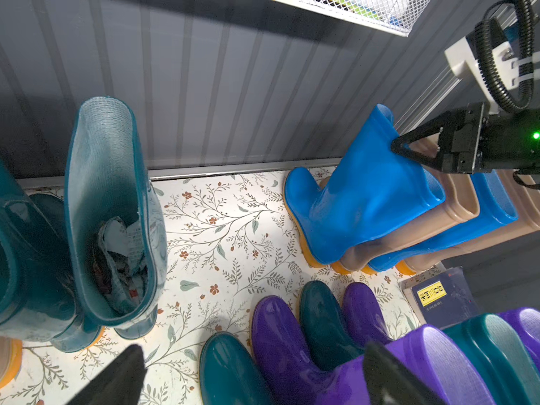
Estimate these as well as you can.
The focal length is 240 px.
Prompt: On the image's horizontal axis, does the white basket at (390, 15) fall left or right of the teal boot at (236, 396)?
Response: right

Prompt: When the purple boot at (366, 329) is moved to the teal boot at (236, 396), does it go right or left in the photo?
Response: left

Prompt: To place the white basket at (390, 15) at the purple boot at (366, 329), would a person move it down or up in the picture?
Response: down

Prompt: would the gripper's fingertips end up beyond the white basket at (390, 15) after going 60 cm forward?
Response: yes

